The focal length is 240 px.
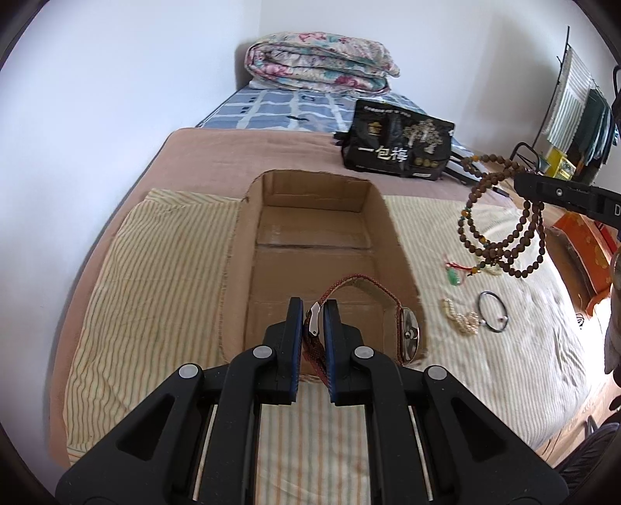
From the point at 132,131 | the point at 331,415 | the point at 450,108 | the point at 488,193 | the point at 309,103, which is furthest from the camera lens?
the point at 450,108

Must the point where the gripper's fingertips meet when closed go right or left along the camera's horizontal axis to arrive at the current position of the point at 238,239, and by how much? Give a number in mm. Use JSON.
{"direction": "left", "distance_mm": 76}

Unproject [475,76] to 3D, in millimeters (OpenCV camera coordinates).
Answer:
(1248, -1288, 1149)

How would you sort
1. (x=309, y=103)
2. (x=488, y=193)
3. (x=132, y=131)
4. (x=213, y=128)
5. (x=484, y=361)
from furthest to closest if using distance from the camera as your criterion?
(x=309, y=103)
(x=213, y=128)
(x=488, y=193)
(x=132, y=131)
(x=484, y=361)

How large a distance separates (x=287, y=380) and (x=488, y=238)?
0.478 meters

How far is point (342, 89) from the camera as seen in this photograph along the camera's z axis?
3.242 ft

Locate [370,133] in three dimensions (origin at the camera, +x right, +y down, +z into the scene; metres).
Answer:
(0.115, -0.218, 0.420)

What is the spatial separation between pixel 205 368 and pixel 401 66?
182.9 cm

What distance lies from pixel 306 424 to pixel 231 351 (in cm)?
10.0

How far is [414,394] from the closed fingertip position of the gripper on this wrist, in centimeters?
7.8

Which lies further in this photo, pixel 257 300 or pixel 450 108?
pixel 450 108

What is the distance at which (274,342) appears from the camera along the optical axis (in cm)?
8.7

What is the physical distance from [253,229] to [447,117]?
6.267 feet

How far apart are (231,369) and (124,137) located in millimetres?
477

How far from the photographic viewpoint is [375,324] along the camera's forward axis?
0.811ft

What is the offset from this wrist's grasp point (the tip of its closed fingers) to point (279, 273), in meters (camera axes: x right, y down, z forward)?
(-0.037, -0.002, 0.149)

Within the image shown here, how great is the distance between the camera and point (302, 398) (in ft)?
0.639

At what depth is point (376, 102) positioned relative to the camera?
0.382m

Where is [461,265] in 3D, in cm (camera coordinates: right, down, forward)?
(23.9, 3.2, 32.7)

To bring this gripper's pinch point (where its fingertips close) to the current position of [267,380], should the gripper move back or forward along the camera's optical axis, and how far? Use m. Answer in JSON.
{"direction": "back", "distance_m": 0.064}

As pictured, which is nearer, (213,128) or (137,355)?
(137,355)

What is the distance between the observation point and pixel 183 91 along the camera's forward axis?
48.9cm

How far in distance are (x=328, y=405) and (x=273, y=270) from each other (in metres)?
0.163

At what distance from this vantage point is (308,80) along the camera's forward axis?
0.945 m

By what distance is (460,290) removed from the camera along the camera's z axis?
0.971 feet

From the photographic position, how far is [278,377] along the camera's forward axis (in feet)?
0.224
